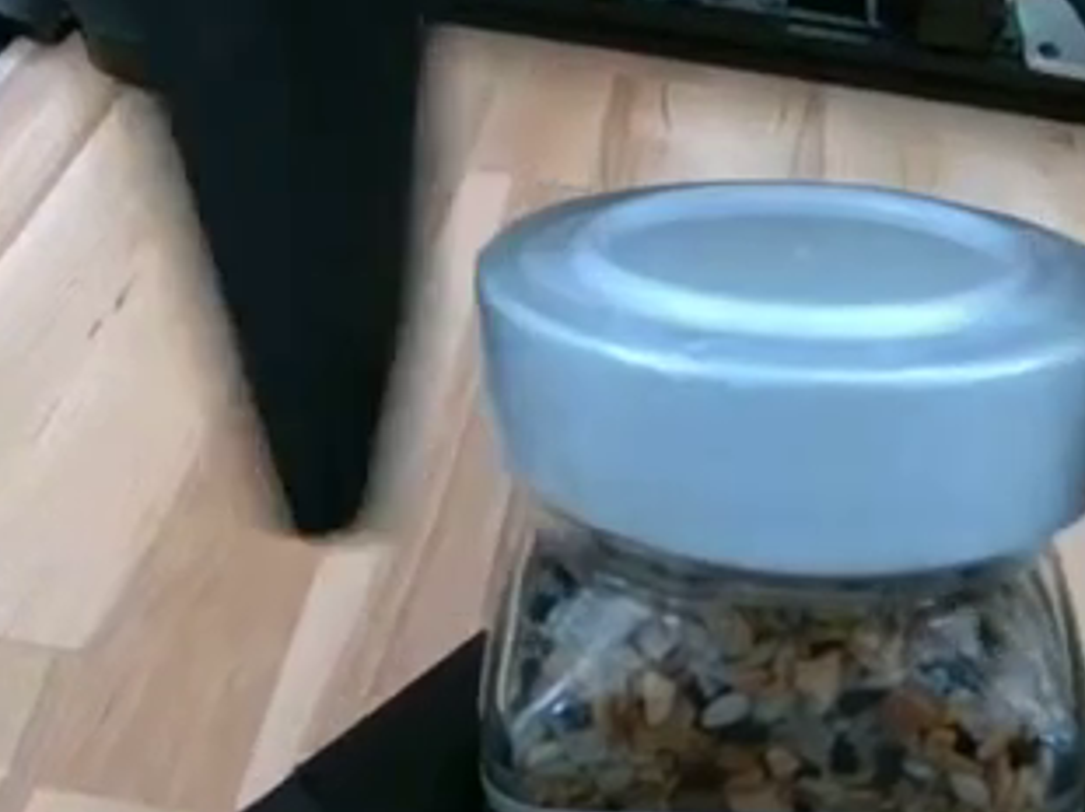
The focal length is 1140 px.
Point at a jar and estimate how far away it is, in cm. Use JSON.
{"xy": [806, 362], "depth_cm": 6.4}
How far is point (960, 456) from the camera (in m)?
0.065
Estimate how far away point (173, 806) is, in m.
0.253
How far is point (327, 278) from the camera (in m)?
0.073
